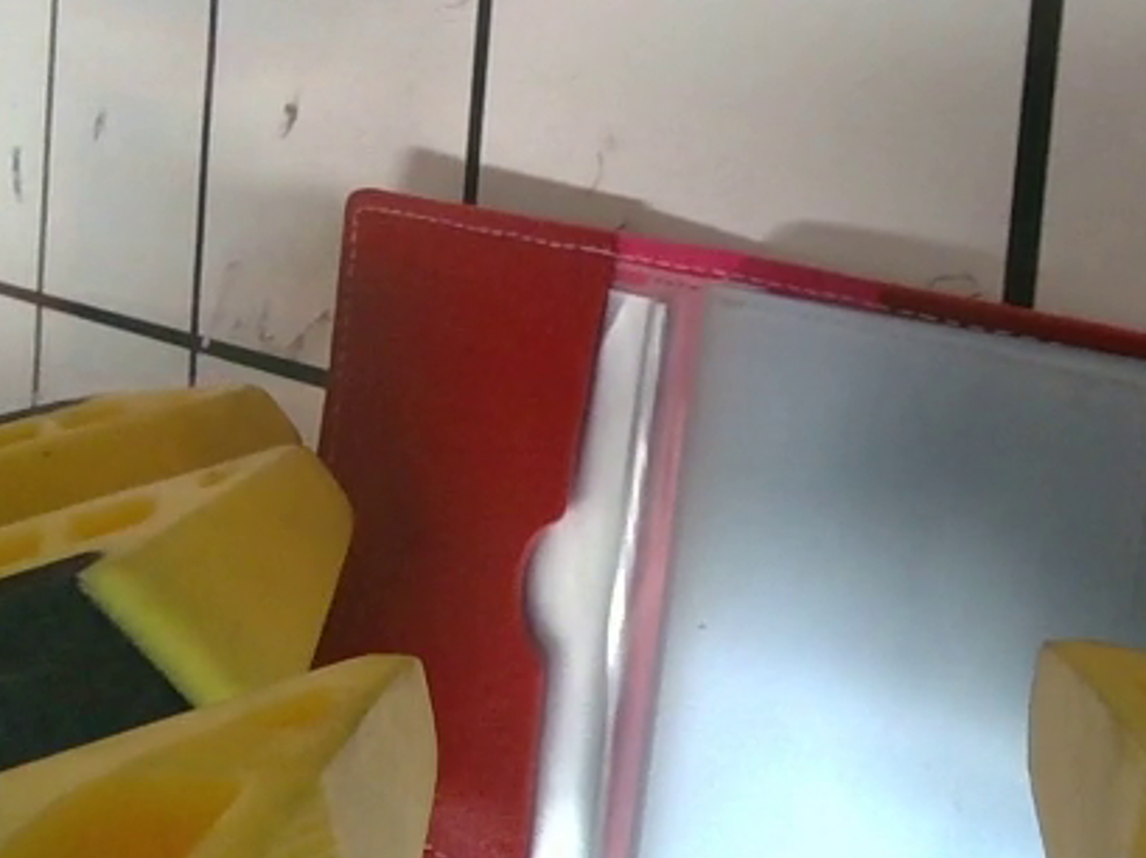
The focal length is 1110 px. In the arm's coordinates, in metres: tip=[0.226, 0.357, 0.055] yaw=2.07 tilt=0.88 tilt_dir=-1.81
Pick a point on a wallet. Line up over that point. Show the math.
Wallet: pixel (732, 534)
Where the gripper would land: (977, 624)
Error right in the image ≈ -0.036 m
Error up in the image ≈ 0.007 m
Image right, in the arm's axes = (cos(yaw), sin(yaw)) = (cos(2.07), sin(2.07)) = (-0.479, 0.878)
Image up, in the arm's axes = (-sin(yaw), cos(yaw)) = (-0.878, -0.479)
Move = error right × image right + error up × image up = -0.036 × (-0.479, 0.878) + 0.007 × (-0.878, -0.479) = (0.011, -0.035) m
Target = tip + move = (0.226, 0.357) + (0.011, -0.035) = (0.237, 0.322) m
Distance to move = √(0.011² + (-0.035)²) = 0.037 m
Lined up before moving (within 0.02 m)? 0.037 ≥ 0.02, so no
